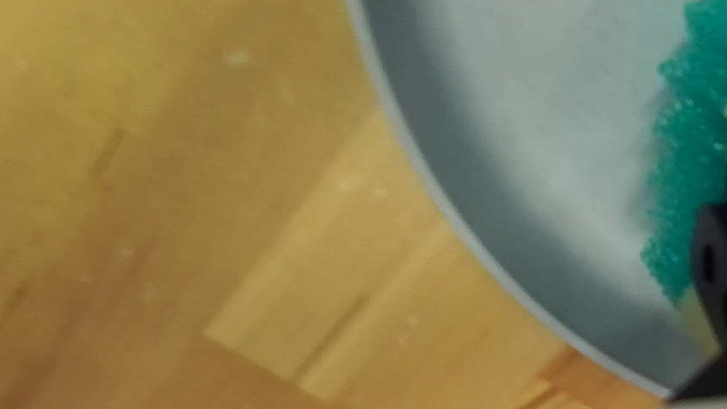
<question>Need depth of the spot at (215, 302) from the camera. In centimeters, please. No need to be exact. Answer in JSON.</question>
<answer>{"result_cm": 21}</answer>
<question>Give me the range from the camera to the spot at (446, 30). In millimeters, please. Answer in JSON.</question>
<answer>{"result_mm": 172}</answer>
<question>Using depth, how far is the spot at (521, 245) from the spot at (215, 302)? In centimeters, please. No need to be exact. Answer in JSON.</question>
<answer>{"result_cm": 7}</answer>
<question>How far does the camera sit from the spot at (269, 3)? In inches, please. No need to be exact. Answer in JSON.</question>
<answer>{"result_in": 7}</answer>
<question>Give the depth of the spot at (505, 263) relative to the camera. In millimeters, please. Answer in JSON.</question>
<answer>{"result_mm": 175}</answer>
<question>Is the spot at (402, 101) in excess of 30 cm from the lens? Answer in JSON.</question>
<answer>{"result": false}</answer>
